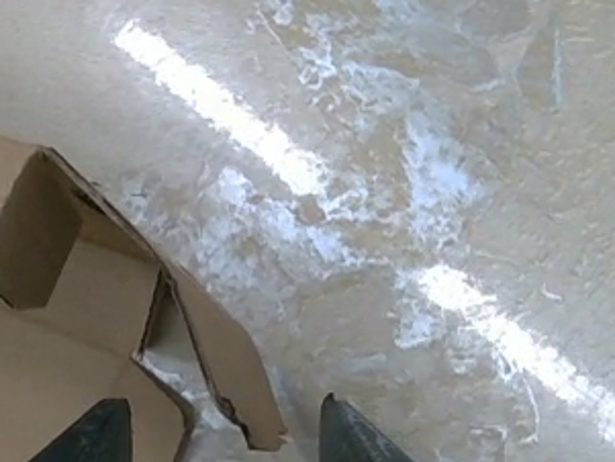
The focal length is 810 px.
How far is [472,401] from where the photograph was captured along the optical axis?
19.2 centimetres

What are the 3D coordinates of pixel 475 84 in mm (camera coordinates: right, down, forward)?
(40, -35, 206)

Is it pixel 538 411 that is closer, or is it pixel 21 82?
pixel 538 411

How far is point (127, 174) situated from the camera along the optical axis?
0.213m

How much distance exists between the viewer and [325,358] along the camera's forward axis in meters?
0.198

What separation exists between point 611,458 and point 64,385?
5.31 inches

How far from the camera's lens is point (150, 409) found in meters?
0.199

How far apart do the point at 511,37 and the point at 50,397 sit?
0.148 metres

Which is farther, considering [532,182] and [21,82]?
[21,82]

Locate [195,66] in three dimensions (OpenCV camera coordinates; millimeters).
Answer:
(-30, -43, 216)

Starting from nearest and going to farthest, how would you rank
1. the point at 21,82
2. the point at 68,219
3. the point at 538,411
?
1. the point at 68,219
2. the point at 538,411
3. the point at 21,82

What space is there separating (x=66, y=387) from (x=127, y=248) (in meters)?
0.040

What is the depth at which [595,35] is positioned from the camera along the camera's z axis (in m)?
0.205

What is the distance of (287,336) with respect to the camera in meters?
0.200

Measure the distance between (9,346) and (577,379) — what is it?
5.64 inches

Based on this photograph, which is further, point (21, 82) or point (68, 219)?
point (21, 82)

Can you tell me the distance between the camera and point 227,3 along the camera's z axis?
0.218m

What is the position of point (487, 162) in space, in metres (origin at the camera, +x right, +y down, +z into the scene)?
(0.043, -0.016, 0.203)

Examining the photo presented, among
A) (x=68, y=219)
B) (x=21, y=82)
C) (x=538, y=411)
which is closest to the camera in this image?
(x=68, y=219)

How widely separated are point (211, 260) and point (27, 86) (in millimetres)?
73

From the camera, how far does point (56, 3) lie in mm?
225

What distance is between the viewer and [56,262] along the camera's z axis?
14.3 centimetres

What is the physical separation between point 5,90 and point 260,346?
102 mm
